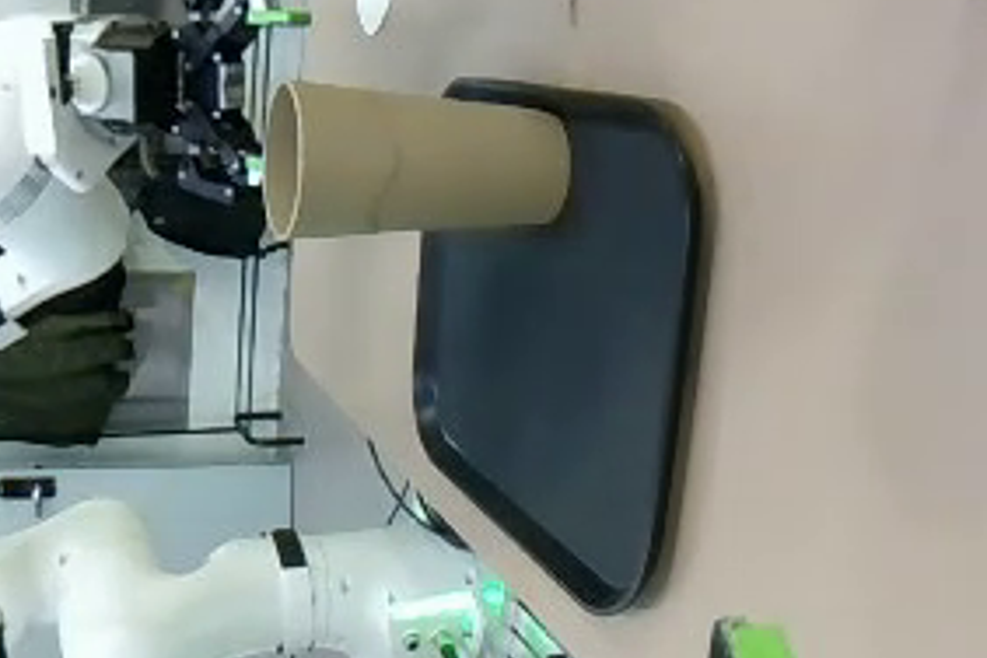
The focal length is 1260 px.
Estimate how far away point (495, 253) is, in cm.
79.6
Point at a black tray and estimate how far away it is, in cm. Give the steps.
Pixel: (558, 334)
Edges: (528, 552), (585, 97)
Size in the image = √((585 - 528)² + (552 - 97)²) = 459 px
Actual size ≈ 26.4 cm
Distance = focal length × actual size / size in the image = 1260 × 26.4 / 459 = 72.5 cm
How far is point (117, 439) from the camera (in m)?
4.71
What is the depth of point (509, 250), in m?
0.77
